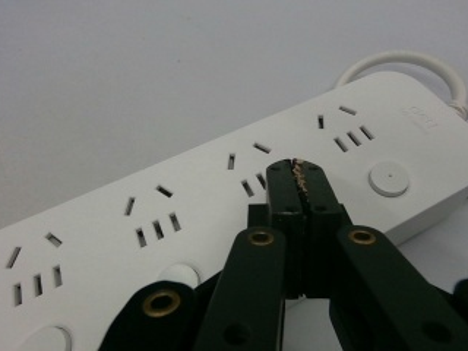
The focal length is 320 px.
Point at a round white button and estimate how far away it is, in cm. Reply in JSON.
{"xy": [388, 179], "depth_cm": 11.7}
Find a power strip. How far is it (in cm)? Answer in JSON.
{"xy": [236, 198], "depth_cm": 11.8}
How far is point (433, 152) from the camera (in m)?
0.125
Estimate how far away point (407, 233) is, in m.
0.129
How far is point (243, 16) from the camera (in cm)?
25.9
